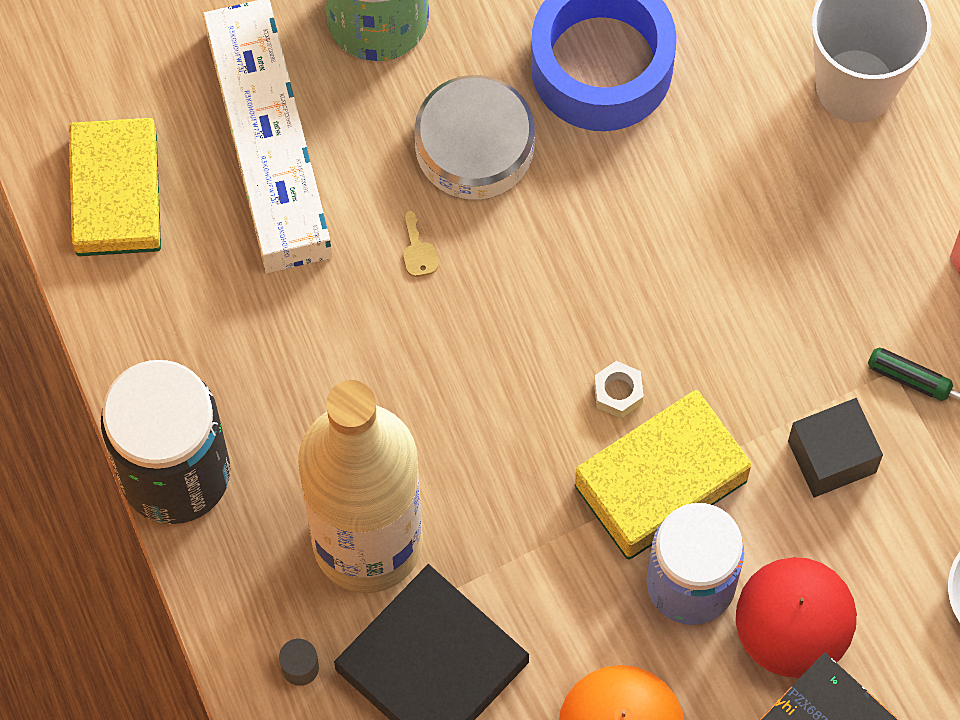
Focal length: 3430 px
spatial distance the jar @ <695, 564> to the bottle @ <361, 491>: 24 cm.
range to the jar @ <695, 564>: 225 cm.
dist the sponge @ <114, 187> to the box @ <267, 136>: 11 cm.
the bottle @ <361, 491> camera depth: 215 cm.
